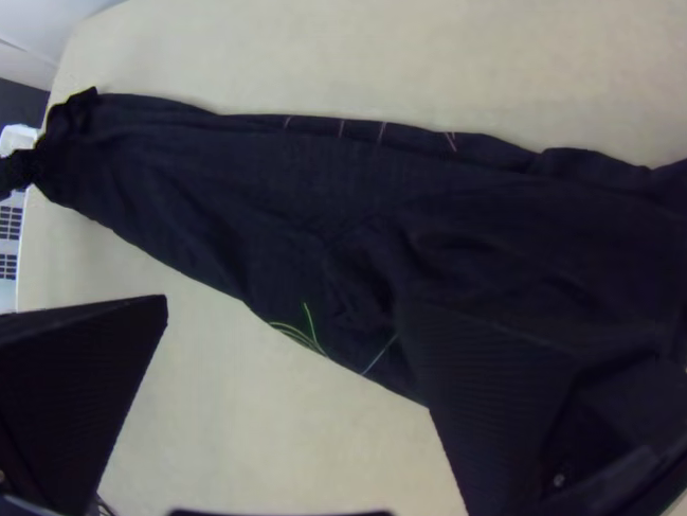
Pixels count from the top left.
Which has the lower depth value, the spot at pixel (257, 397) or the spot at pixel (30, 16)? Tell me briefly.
The spot at pixel (257, 397) is nearer.
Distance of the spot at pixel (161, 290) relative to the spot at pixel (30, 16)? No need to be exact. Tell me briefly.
Close to 64 centimeters.
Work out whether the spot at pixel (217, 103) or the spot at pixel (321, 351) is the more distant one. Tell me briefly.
Probably the spot at pixel (217, 103).
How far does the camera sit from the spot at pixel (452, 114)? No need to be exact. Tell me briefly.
Around 21 centimeters.
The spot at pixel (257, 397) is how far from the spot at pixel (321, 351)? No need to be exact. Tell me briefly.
Just about 8 centimeters.
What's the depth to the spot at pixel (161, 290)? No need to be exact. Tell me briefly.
The depth is 31 centimeters.
